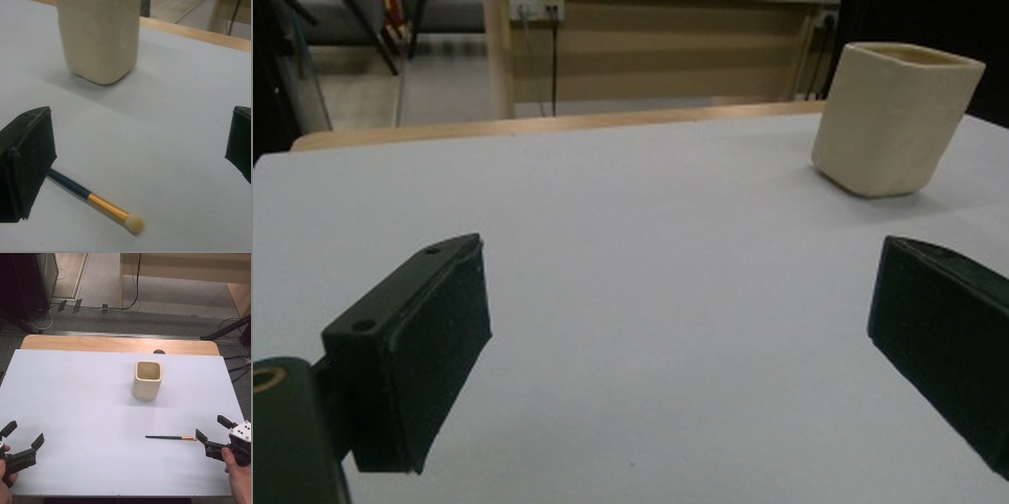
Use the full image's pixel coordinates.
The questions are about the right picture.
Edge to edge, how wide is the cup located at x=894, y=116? 99 mm
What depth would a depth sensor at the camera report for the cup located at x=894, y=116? 340 mm
